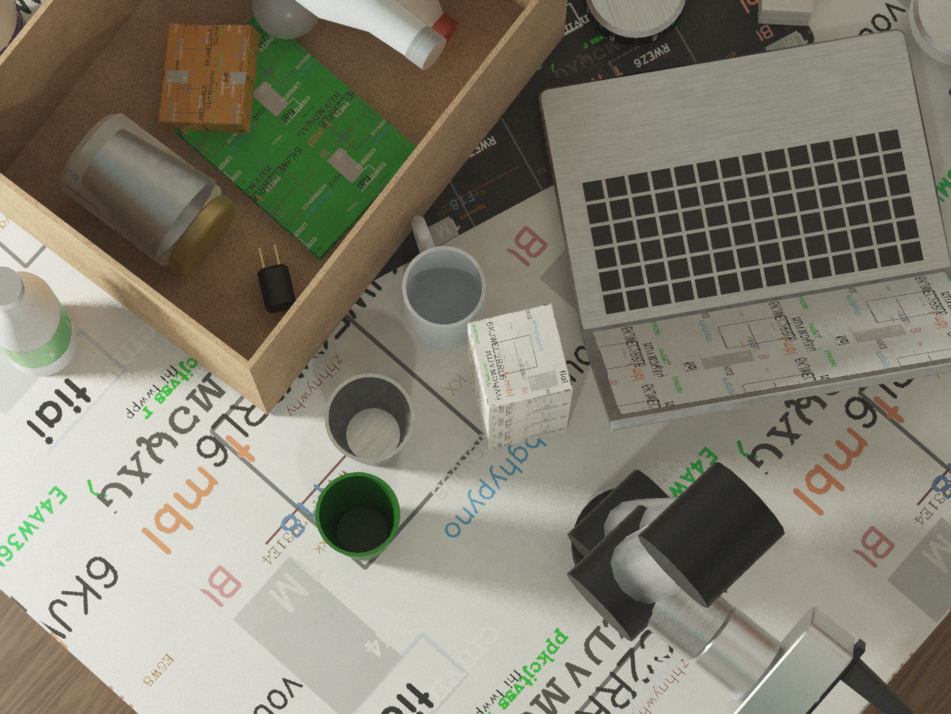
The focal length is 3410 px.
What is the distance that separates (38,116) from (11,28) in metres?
0.133

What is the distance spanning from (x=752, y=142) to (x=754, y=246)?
0.286ft

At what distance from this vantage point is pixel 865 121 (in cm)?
279.8

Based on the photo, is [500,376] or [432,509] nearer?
[500,376]

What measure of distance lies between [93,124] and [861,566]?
0.725 m

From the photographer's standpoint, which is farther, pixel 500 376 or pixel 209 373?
pixel 209 373

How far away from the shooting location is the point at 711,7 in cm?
282.8

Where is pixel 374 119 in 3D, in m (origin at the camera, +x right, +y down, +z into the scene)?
(-0.083, -0.195, 2.794)

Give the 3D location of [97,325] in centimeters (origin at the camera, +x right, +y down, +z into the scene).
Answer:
(-30.9, -2.6, 278.5)

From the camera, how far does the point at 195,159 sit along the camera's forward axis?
2803 millimetres

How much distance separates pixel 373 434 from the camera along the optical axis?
2.765 m

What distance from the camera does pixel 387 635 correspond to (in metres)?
2.741

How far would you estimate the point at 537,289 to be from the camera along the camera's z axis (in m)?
2.790

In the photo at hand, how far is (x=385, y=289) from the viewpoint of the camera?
9.153 ft

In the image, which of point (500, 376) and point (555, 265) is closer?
point (500, 376)

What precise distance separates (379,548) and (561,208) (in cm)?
34.0

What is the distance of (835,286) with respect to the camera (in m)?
2.774
